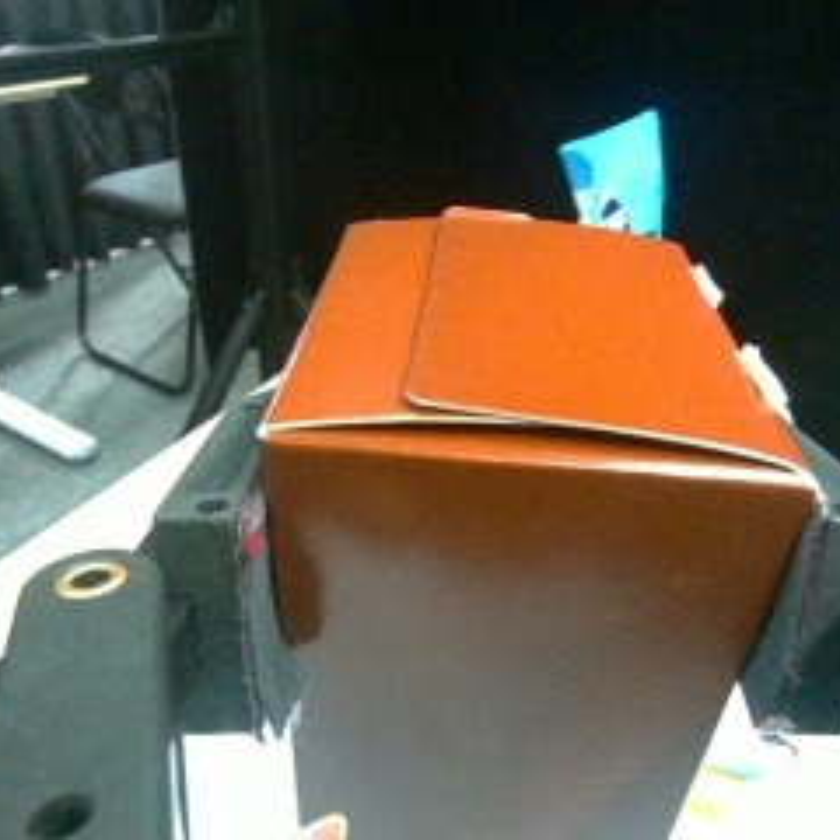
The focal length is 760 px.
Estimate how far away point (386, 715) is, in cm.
9.3
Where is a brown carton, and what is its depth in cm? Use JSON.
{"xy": [540, 484], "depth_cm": 7.5}
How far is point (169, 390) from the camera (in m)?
1.796
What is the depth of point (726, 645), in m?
0.085
